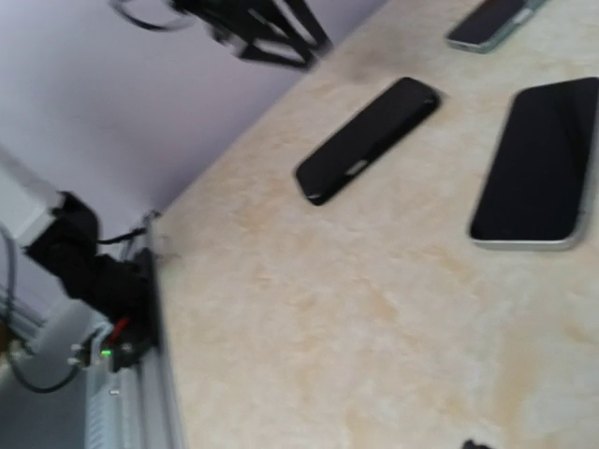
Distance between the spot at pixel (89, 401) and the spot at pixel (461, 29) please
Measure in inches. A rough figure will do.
22 inches.
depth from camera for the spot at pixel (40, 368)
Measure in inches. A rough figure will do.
25 inches.
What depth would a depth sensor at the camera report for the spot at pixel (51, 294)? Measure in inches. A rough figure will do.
29 inches.
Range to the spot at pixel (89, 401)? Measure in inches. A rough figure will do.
19 inches.
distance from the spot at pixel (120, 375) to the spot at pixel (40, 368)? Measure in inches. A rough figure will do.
10 inches.
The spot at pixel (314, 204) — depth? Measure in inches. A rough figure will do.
17 inches.
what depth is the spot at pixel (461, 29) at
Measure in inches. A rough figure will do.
18 inches.
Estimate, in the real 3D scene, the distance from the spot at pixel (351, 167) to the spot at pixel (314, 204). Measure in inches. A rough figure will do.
2 inches.
